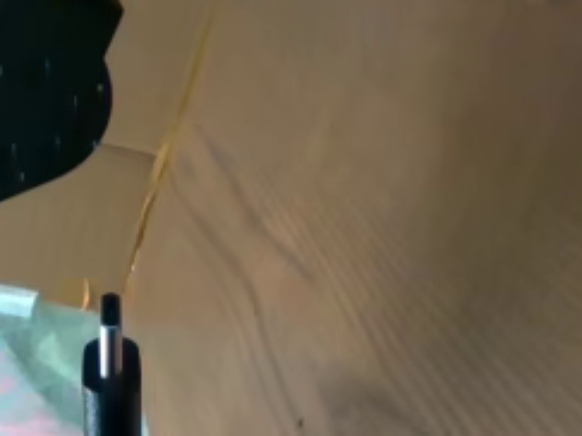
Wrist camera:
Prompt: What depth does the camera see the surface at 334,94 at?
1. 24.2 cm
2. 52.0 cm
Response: 2

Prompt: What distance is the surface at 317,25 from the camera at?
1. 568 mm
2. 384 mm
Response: 1

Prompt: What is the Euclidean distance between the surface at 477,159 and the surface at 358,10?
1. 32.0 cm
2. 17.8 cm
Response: 2

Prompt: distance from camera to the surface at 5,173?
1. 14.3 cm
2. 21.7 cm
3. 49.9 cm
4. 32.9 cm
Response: 2

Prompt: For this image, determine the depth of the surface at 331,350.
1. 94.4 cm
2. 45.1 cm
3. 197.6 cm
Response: 2

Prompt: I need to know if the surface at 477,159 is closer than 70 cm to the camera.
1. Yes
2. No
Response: 1

